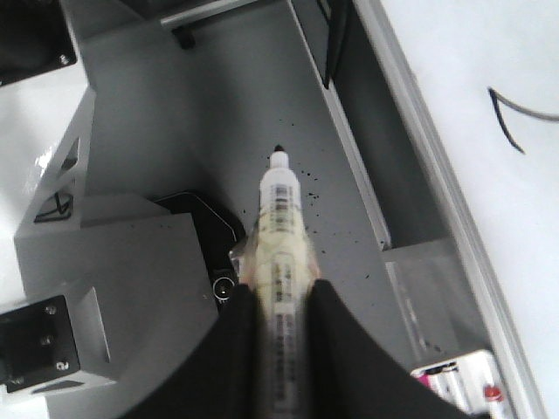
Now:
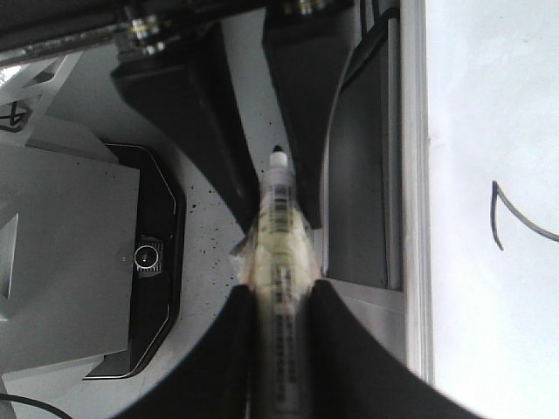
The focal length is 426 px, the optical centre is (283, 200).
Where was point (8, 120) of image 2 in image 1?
[57, 212]
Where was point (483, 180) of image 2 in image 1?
[478, 91]
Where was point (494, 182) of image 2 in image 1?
[489, 88]
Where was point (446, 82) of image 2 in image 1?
[410, 13]
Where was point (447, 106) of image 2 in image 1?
[419, 36]
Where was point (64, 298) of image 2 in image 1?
[162, 349]
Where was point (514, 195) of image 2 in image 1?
[513, 93]
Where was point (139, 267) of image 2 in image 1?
[221, 300]
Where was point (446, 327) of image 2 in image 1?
[500, 250]
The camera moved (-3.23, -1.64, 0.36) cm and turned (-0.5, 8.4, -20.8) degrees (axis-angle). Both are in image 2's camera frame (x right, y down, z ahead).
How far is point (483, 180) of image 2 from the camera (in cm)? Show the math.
Match in image 1: (478, 91)
Lens distortion: small
Corrected for the turn = (478, 91) rotated by (0.5, -8.4, 20.8) degrees = (433, 155)
Shift in x = 433 − 483 = -50 px
Pixels from centre = 433 − 283 = 150 px
Depth = (focal length × move right − pixels from centre × move ahead) / shift = (426 × (-3.23) − 150 × 0.36) / (-50) = (-1375.98 − 54) / (-50) = -1429.98 / (-50) = 28.6 cm
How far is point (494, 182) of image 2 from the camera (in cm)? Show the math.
Match in image 1: (489, 88)
Lens distortion: small
Corrected for the turn = (489, 88) rotated by (0.5, -8.4, 20.8) degrees = (443, 156)
Shift in x = 443 − 494 = -51 px
Pixels from centre = 443 − 283 = 160 px
Depth = (focal length × move right − pixels from centre × move ahead) / shift = (426 × (-3.23) − 160 × 0.36) / (-51) = (-1375.98 − 57.6) / (-51) = -1433.58 / (-51) = 28.1 cm
